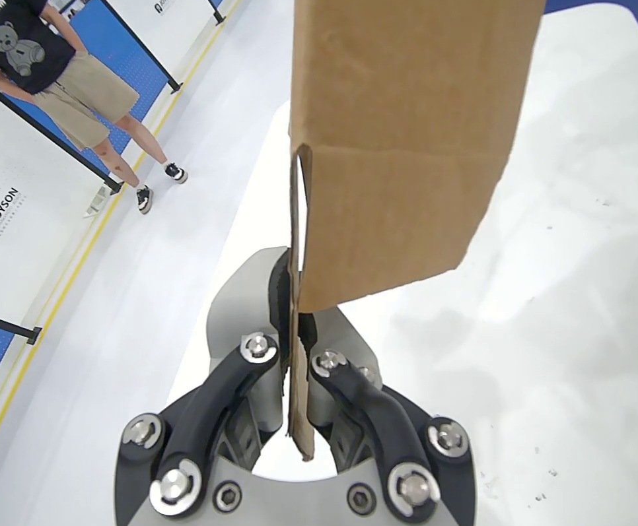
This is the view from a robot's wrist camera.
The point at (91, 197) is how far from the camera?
2.466 meters.

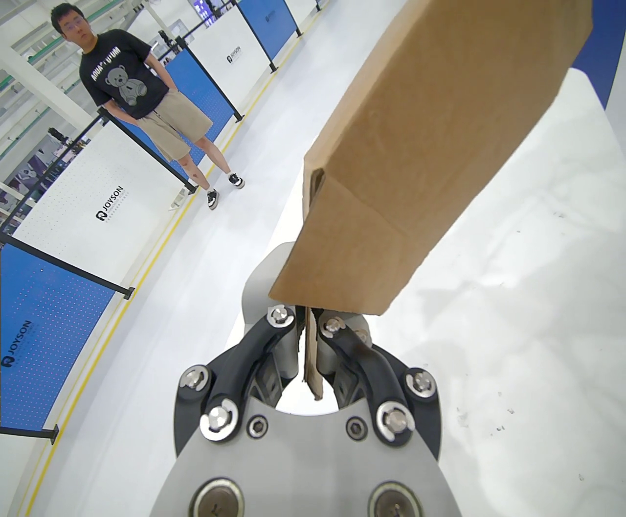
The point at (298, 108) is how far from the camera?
2.596 meters.

